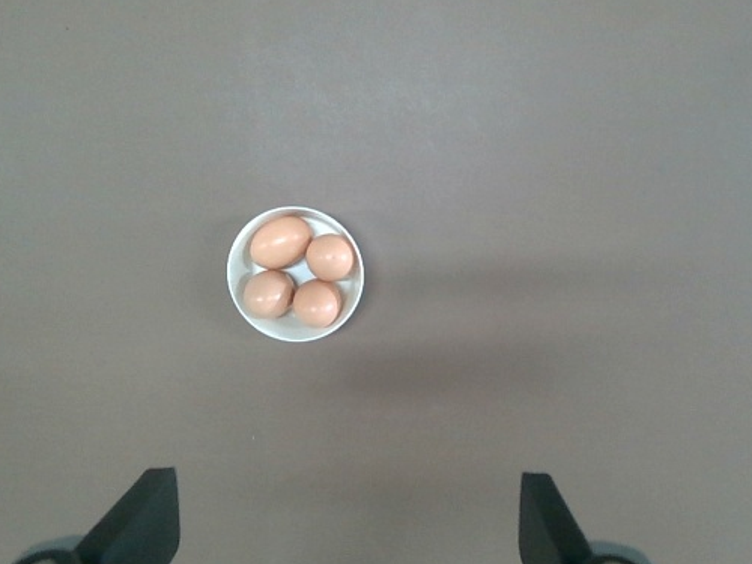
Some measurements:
TCP move to the egg @ <280, 241> (L/R, U/D, F/B):
84 mm left, 47 mm up, 353 mm forward.
fingertip plane to the bowl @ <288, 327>:
358 mm.
the bowl horizontal side vs hand:
Left.
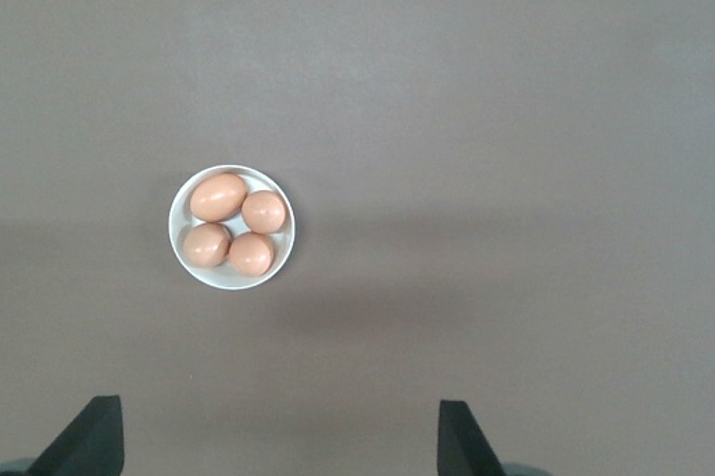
TCP move to the egg @ <217, 199> (L/R, U/D, F/B):
84 mm left, 35 mm up, 352 mm forward.
fingertip plane to the bowl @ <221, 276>:
355 mm.
the bowl horizontal side vs hand:
Left.
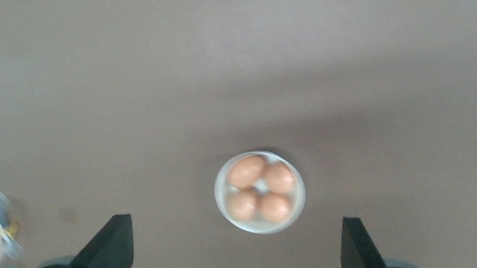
fingertip plane to the egg @ <248, 169>:
328 mm.
